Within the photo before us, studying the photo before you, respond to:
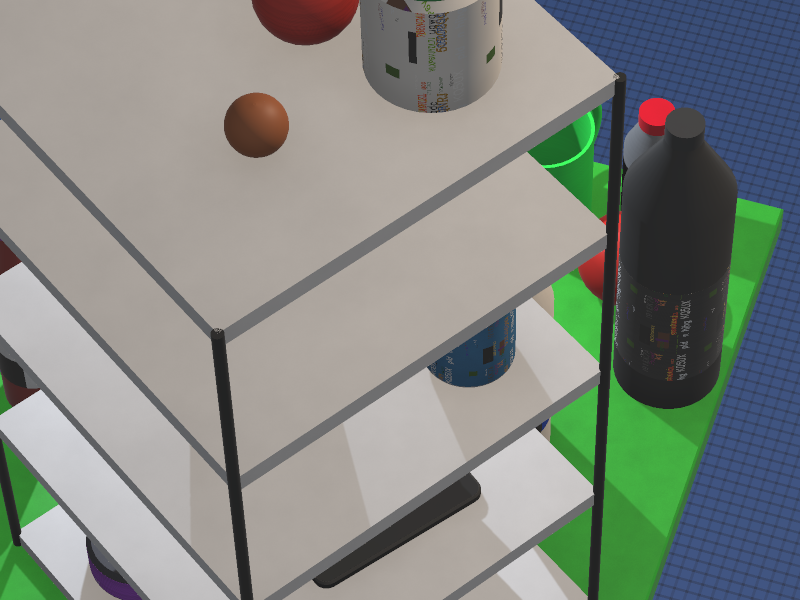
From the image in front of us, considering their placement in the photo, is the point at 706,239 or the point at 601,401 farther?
the point at 706,239

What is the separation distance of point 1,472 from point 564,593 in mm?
446

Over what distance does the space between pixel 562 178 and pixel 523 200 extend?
512 mm

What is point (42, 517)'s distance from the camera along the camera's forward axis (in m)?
2.570

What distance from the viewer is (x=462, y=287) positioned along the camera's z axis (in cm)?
211.3

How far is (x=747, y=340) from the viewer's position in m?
3.607

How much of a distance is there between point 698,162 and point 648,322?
17.4 cm

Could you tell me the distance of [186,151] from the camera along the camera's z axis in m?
1.985

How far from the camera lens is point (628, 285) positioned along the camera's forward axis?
2.538 m

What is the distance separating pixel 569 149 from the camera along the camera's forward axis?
2.746m

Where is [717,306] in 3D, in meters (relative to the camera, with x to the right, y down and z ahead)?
(0.250, 0.005, 2.552)

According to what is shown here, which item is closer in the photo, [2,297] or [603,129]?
[2,297]

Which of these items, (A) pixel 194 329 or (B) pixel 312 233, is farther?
(A) pixel 194 329

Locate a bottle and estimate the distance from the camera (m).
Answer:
(674,267), 2.486 m

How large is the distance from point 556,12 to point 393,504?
1785mm

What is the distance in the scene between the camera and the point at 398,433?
7.328 ft

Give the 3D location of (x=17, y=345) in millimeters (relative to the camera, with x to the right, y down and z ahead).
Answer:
(-270, 32, 2285)

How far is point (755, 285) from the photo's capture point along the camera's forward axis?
2.713m
